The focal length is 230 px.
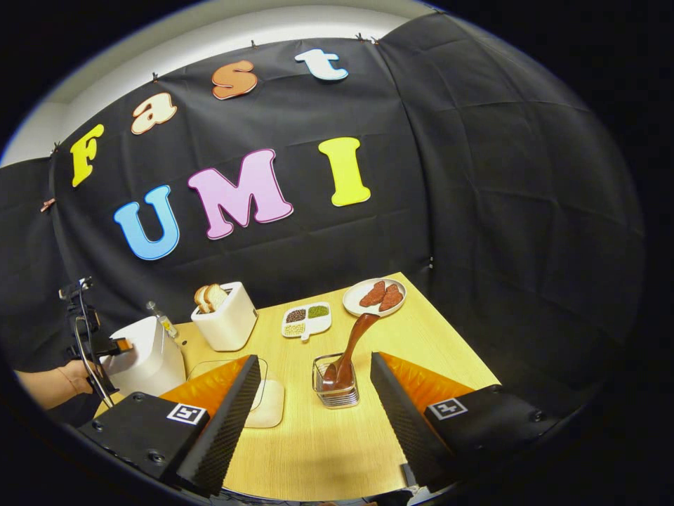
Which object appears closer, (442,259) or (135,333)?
(135,333)

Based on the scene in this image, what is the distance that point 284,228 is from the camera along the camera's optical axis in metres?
0.822

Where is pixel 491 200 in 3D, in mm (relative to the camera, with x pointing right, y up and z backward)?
(552, 210, -643)

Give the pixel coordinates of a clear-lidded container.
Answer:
[262,397]

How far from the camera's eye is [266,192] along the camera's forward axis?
0.771 metres

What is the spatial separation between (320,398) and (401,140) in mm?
1013

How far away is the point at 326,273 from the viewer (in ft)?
2.968

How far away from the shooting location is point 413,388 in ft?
0.296

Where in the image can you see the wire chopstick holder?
(335, 383)

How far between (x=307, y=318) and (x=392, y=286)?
286mm

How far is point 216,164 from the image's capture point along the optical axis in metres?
0.698

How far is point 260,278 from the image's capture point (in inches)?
33.70

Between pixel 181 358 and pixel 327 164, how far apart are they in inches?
35.35

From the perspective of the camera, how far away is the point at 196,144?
653 mm

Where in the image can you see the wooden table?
(318, 450)

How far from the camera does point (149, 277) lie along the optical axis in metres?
0.712

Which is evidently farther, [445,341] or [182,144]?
[182,144]

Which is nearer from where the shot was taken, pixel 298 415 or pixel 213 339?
pixel 298 415

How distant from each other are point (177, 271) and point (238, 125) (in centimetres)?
71.7

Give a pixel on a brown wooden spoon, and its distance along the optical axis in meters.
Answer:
(349, 344), 0.355 meters

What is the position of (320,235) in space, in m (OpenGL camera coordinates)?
(-0.062, 0.078, -0.856)
